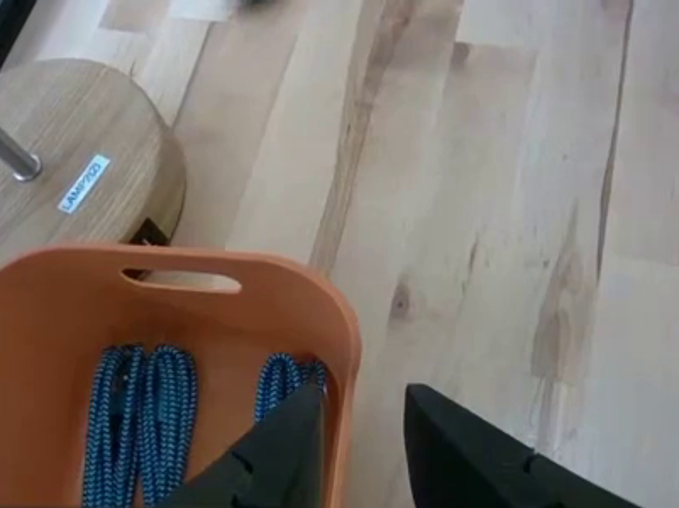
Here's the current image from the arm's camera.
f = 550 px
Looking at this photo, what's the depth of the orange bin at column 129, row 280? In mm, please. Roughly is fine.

217

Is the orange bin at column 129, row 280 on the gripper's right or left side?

left

